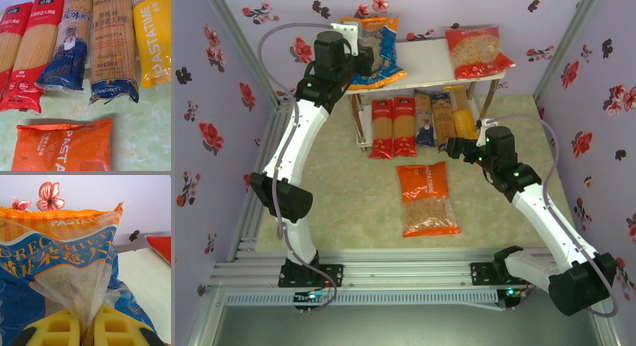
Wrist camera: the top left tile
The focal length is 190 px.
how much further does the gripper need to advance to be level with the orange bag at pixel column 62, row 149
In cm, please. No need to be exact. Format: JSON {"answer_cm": 14}
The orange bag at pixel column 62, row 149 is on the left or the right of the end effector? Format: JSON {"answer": "left"}
